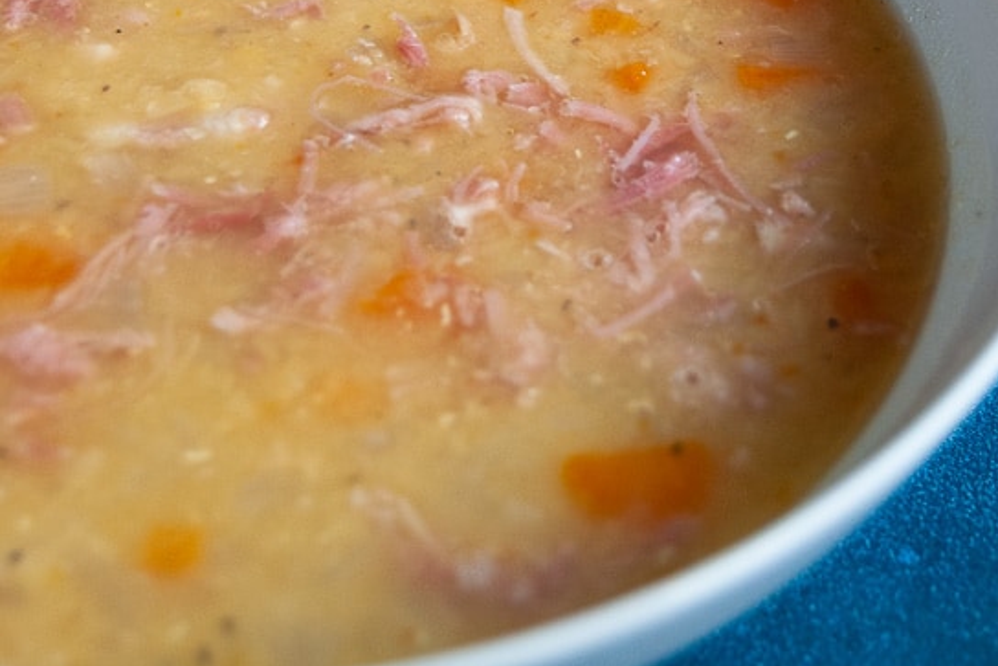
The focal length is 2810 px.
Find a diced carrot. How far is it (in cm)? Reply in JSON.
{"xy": [641, 481], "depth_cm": 42.2}
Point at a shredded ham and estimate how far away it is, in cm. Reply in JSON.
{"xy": [463, 564], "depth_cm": 41.0}
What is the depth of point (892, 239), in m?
0.47
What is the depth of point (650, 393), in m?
0.43
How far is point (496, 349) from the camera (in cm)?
44.0
